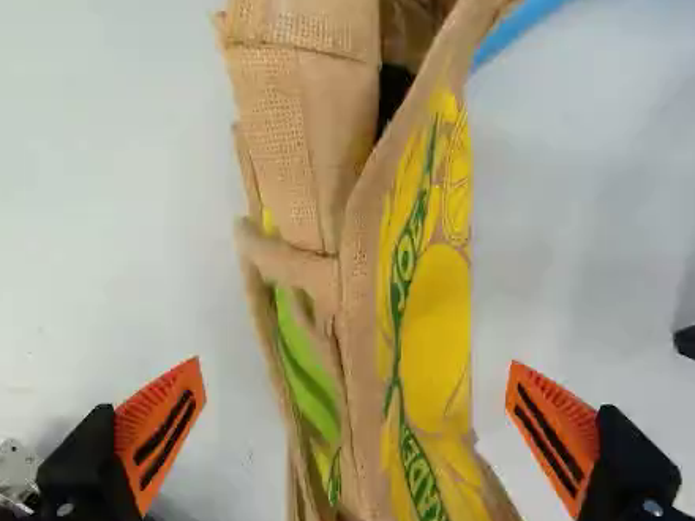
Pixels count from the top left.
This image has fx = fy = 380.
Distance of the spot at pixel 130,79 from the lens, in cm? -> 39.3 cm.
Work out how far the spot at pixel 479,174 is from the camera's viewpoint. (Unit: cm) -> 41.6 cm.
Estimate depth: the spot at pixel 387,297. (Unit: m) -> 0.192 m.
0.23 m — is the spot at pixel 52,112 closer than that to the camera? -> No.
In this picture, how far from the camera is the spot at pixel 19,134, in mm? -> 402 mm.
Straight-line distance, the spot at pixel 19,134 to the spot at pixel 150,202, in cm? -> 14.4 cm.
